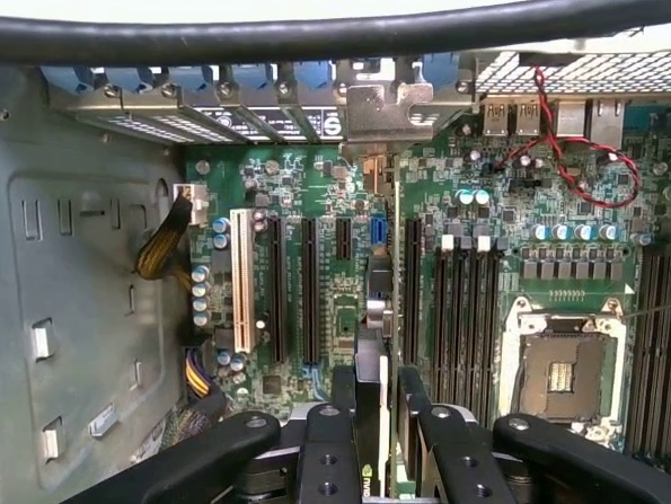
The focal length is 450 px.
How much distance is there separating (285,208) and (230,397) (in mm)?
127

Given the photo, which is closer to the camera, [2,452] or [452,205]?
[2,452]

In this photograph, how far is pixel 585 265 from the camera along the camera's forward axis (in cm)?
25.8

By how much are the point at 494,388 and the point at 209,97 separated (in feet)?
0.761

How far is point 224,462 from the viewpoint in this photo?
0.090 metres

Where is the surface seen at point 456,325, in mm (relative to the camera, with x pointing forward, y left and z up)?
(268, -73, -45)

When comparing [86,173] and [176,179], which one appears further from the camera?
[176,179]

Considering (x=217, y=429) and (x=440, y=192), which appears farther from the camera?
(x=440, y=192)

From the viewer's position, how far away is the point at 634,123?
0.817ft

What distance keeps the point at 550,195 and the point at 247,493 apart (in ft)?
0.779

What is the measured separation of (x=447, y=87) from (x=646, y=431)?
0.854ft

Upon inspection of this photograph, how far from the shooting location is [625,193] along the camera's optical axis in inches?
10.19

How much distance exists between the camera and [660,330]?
0.861 feet

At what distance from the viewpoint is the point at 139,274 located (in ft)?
0.749

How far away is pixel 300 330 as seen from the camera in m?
0.275

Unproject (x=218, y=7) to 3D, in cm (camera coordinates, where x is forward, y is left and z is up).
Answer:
(10.9, 2.9, 6.0)

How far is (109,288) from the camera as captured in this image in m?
0.201

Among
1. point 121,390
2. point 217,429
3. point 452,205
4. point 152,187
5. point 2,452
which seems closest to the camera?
point 217,429

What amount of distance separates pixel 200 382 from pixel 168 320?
43mm

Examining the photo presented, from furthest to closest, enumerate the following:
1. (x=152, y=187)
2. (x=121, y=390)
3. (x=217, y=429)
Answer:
(x=152, y=187)
(x=121, y=390)
(x=217, y=429)

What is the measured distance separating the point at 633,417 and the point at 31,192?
13.23 inches

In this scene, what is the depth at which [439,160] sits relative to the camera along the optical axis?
26.2cm

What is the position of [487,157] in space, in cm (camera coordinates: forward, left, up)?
(25.9, -8.9, 5.5)
